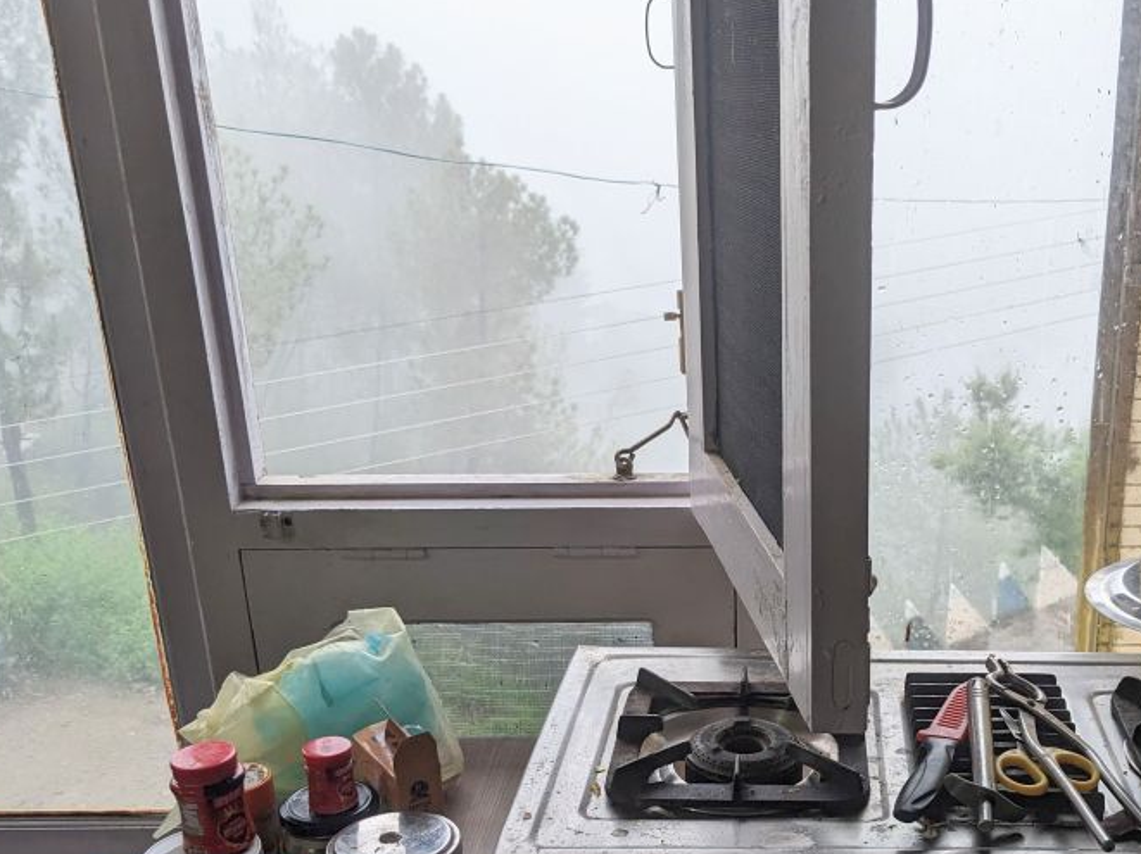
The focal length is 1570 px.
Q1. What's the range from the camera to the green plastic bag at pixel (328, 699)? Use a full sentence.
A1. The green plastic bag at pixel (328, 699) has a depth from the camera of 1.31 m.

